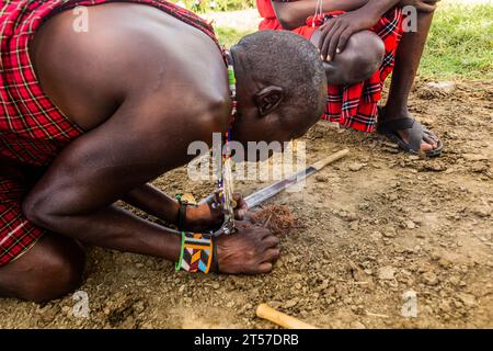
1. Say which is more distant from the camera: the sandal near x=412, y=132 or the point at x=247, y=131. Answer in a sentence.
The sandal near x=412, y=132, it's more distant.
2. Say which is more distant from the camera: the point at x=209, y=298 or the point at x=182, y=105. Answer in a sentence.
The point at x=209, y=298, it's more distant.
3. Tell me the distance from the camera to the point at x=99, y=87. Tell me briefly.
Somewhere near 99.6 cm.
